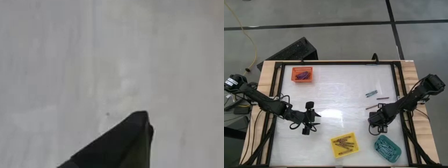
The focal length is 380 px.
**Question:** How far off is point column 113, row 65 from whoever took this picture?
**Answer:** 10.4 in.

**Question:** If I'm looking through this camera, how far away is point column 201, row 65?
**Answer:** 9.7 in.

**Question:** Camera-to-point column 99, row 41 range?
**Answer:** 10.9 in.

**Question:** How far does point column 99, row 35 lie from the point of view of this shot?
**Answer:** 11.0 in.

**Question:** How far off is point column 110, row 81 from whoever took this picture?
**Answer:** 10.1 in.

**Question:** Camera distance of point column 146, row 94?
**Answer:** 9.6 in.

